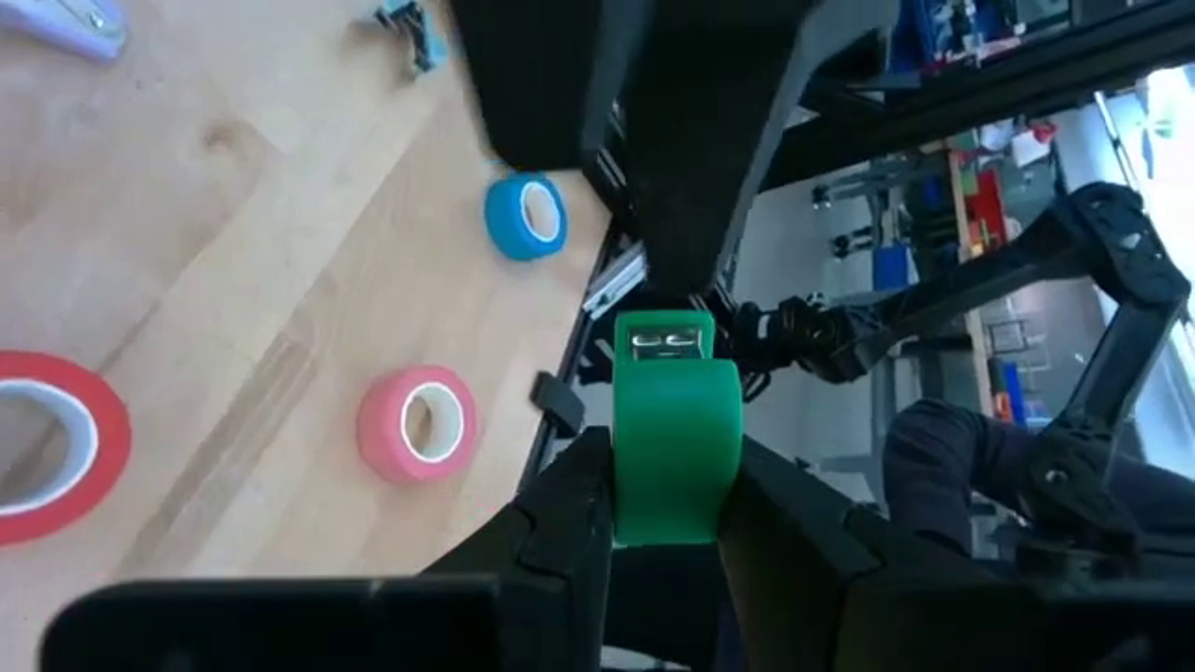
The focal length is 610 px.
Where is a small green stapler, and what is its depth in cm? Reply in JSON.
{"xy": [667, 404], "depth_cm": 8.6}
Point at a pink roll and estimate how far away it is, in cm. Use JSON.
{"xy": [421, 420], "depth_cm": 34.1}
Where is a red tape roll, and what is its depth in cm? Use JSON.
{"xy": [38, 448], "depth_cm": 21.0}
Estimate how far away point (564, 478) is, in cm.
8.4
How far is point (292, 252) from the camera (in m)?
0.299
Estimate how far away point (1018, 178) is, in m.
4.297
